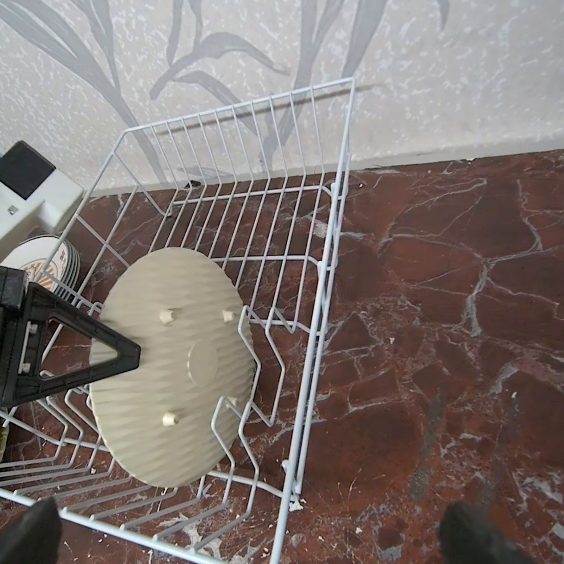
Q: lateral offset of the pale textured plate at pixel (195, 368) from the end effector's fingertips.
Left by 4.2 centimeters.
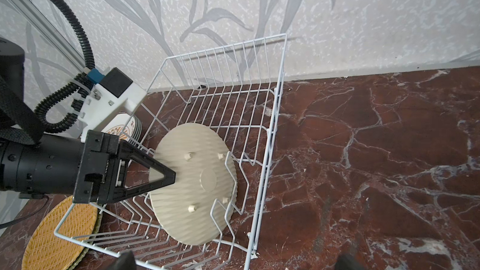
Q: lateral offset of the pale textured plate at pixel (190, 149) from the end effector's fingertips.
Left by 6.8 centimeters.
